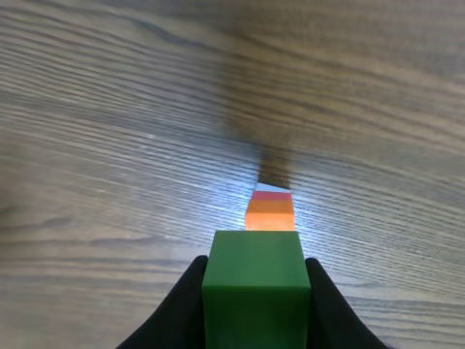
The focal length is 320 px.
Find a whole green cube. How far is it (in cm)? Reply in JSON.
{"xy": [257, 280], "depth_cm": 7.4}
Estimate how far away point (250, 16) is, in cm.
21.9
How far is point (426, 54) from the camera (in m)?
0.216
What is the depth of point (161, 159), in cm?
24.4
